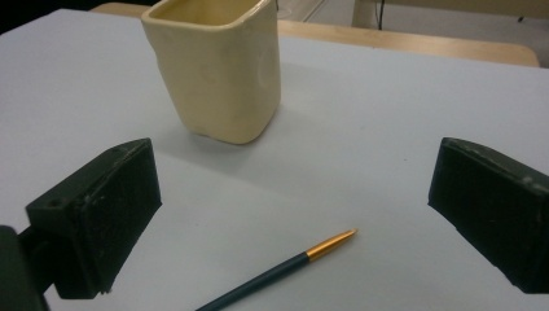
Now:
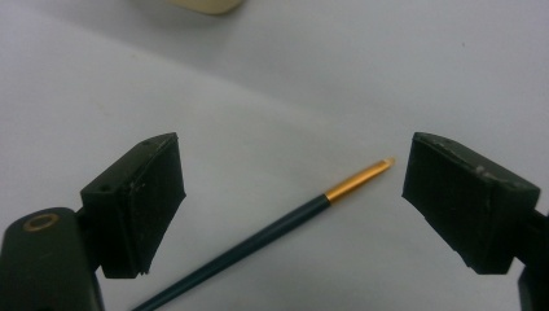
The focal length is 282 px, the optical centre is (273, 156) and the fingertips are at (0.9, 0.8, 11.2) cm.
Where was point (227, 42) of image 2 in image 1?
[248, 159]
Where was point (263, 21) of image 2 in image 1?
[278, 144]
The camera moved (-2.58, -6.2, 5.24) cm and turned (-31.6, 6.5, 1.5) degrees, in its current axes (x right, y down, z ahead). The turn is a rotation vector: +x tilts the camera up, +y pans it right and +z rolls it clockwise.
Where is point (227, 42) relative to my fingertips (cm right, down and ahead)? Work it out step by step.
Match in image 1: (248, 159)
Lens distortion: small
Without the rotation = (248, 159) rotated by (31.6, -6.5, -1.5) degrees = (205, -14)
Disparity in y = -14 − 42 = -56 px
Pixels from centre = -14 − 156 = -170 px
Depth = (focal length × move down − pixels from centre × move ahead) / disparity = (282 × (-6.2) − (-170) × 5.24) / (-56) = (-1748.4 − (-890.8)) / (-56) = -857.6 / (-56) = 15.3 cm
Right of the camera = (x − centre x) × depth / focal length = (227 − 273) × 15.3 / 282 = -2.5 cm
Down from the camera = (y − centre y) × depth / focal length = (42 − 156) × 15.3 / 282 = -6.2 cm
Offset = (right, down, depth) − fingertips = (-2.5, -6.2, 15.3) − (0.9, 0.8, 11.2) = (-3.4, -7.0, 4.1) cm
Between the fingers? no
